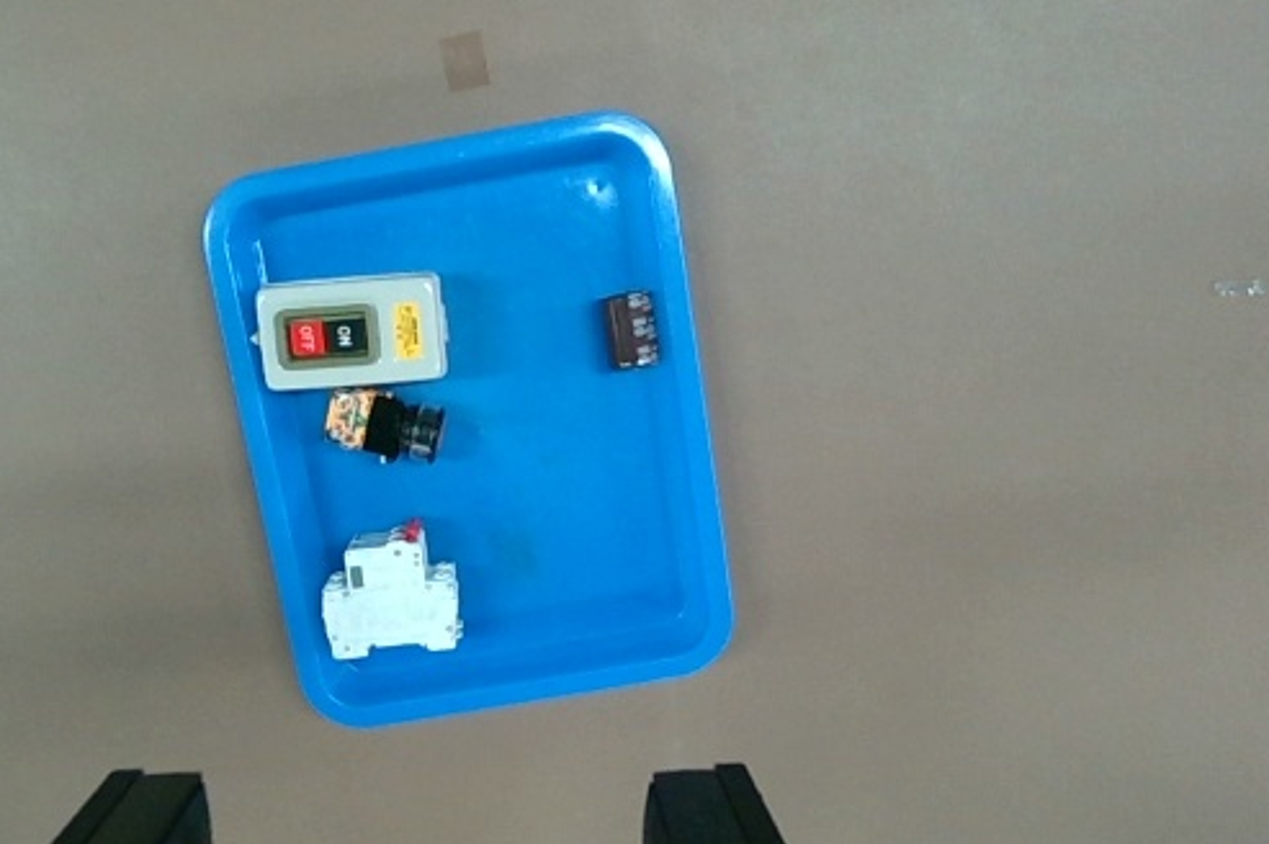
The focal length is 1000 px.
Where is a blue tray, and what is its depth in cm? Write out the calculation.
Pixel: (567, 497)
Endpoints: (425, 142), (524, 700)
Apparent size = sqrt((524 - 425)**2 + (700 - 142)**2) = 567 px
Real size ~ 33.4 cm
Depth = focal length * real size / apparent size = 1000 * 33.4 / 567 = 58.9 cm
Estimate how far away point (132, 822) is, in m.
0.178
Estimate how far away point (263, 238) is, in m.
0.584
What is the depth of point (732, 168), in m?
0.576
